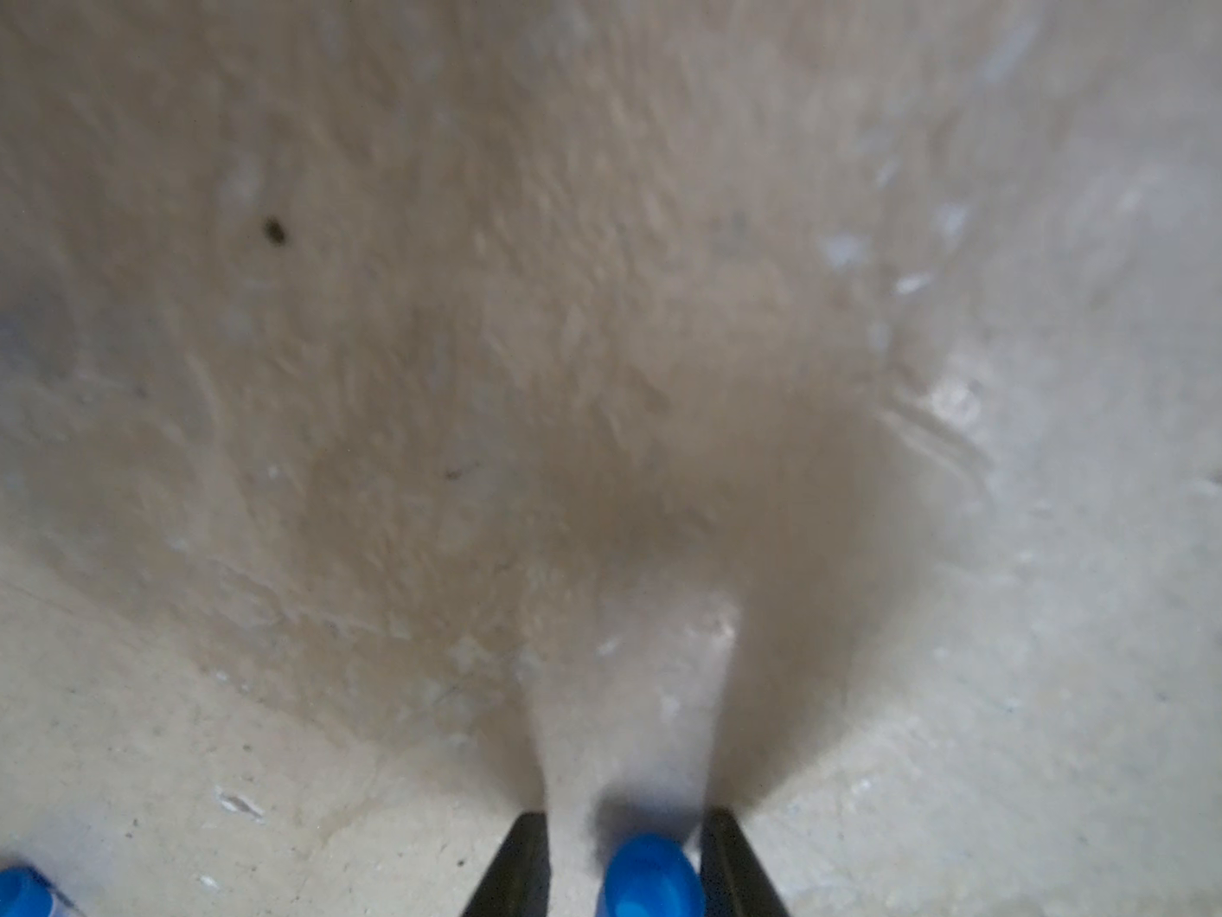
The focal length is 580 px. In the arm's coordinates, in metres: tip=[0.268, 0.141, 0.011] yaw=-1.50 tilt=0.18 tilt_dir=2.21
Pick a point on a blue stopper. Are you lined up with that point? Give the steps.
Blue stopper: pixel (652, 902)
Going straight down, the gripper lands at: (626, 849)
Offset right in the image: about 0.005 m
Offset up in the image: about -0.002 m
Image right, in the arm's axes = (cos(yaw), sin(yaw)) = (cos(-1.50), sin(-1.50)) = (0.071, -0.997)
Image up, in the arm's axes = (-sin(yaw), cos(yaw)) = (0.997, 0.071)
Move = offset right * image right + offset up * image up = 0.005 * (0.071, -0.997) + (-0.002) * (0.997, 0.071) = (-0.002, -0.005) m
Goal = tip + move = (0.268, 0.141) + (-0.002, -0.005) = (0.266, 0.136) m
Distance to move = sqrt((-0.002)^2 + (-0.005)^2) = 0.005 m
Lined up (within 0.02 m)? 0.005 < 0.02, so yes
